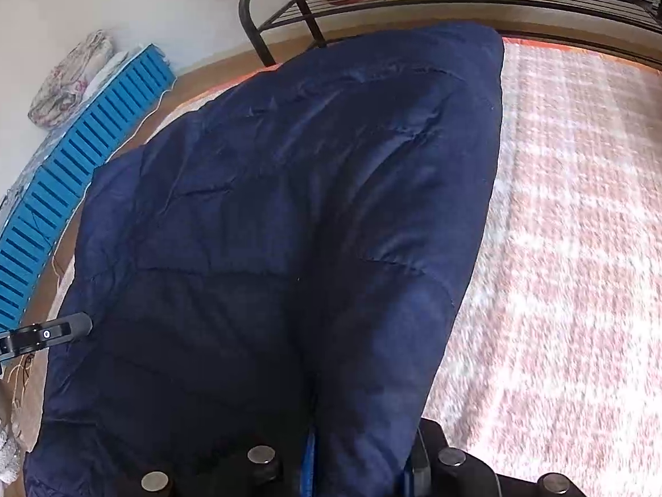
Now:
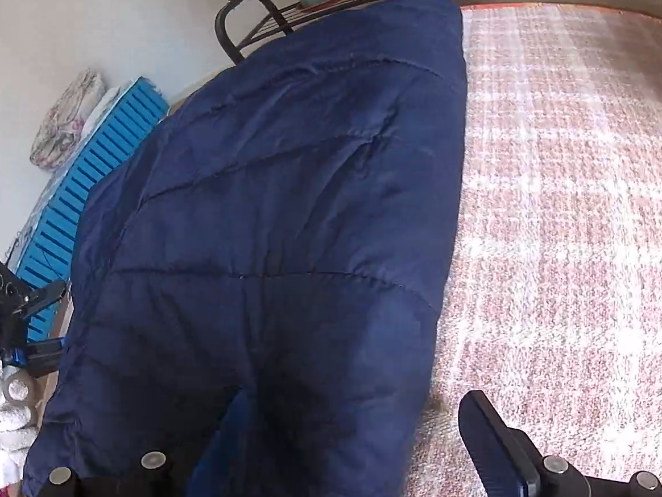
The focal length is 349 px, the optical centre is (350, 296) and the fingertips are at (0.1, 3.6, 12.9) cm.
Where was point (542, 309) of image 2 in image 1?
[569, 368]
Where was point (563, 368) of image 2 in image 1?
[580, 418]
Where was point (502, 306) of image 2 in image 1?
[537, 361]
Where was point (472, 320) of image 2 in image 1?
[511, 371]
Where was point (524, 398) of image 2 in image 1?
[547, 441]
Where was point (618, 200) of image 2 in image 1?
[641, 276]
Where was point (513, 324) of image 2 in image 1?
[545, 377]
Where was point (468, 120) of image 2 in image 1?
[519, 172]
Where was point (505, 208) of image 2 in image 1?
[547, 269]
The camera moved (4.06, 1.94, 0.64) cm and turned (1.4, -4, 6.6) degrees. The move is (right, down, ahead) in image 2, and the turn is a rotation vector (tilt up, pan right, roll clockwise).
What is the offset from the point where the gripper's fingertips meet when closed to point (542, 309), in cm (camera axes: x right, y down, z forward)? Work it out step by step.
In image 1: (569, 368)
Lens distortion: too large to triangulate
Depth by eye ≈ 12.5 cm
Right of the camera ≈ 7.7 cm
Down from the camera ≈ 0.6 cm
From the fingertips = (right, down, depth) - fingertips = (7.7, 0.6, 12.5) - (0.1, 3.6, 12.9) = (7.6, -3.0, -0.4) cm
Would closing now pinch that exact spot? no
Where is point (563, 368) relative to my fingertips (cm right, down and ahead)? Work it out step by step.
In image 1: (580, 418)
Lens distortion: too large to triangulate
Depth by eye ≈ 11.3 cm
Right of the camera ≈ 8.1 cm
Down from the camera ≈ 2.8 cm
From the fingertips = (right, down, depth) - fingertips = (8.1, 2.8, 11.3) - (0.1, 3.6, 12.9) = (8.0, -0.8, -1.6) cm
Would closing now pinch that exact spot? no
